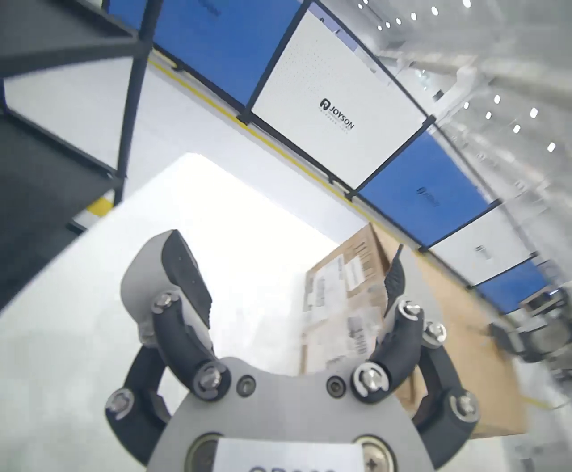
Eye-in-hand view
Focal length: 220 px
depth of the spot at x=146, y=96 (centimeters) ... 150
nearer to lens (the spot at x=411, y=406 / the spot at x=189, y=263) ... spot at x=189, y=263
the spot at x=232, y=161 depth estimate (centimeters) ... 170
